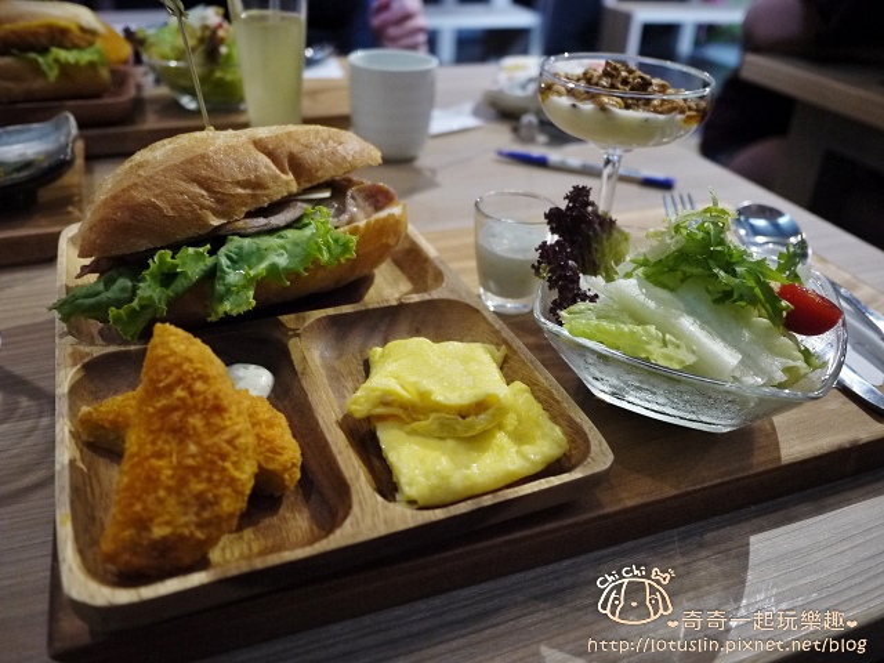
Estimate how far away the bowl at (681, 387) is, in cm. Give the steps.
Opposite edges: (535, 318), (845, 357)
True span ≈ 13.9 cm
Apparent span = √((845 − 535)² + (357 − 318)²) = 312 px
Focal length ≈ 720 px
Depth = focal length × true span ÷ apparent span = 720 × 13.9 ÷ 312 = 32.1 cm
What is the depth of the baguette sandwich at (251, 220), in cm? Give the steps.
Opposite edges: (52, 305), (408, 222)
True span ≈ 17.8 cm
Apparent span = √((408 − 52)² + (305 − 222)²) = 366 px
Depth = focal length × true span ÷ apparent span = 720 × 17.8 ÷ 366 = 35.0 cm
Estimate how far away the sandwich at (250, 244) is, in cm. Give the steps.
Opposite edges: (51, 305), (404, 208)
True span ≈ 17.8 cm
Apparent span = √((404 − 51)² + (305 − 208)²) = 366 px
Depth = focal length × true span ÷ apparent span = 720 × 17.8 ÷ 366 = 35.0 cm
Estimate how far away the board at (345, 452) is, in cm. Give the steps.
Opposite edges: (59, 579), (602, 434)
True span ≈ 25.4 cm
Apparent span = √((602 − 59)² + (579 − 434)²) = 562 px
Depth = focal length × true span ÷ apparent span = 720 × 25.4 ÷ 562 = 32.5 cm
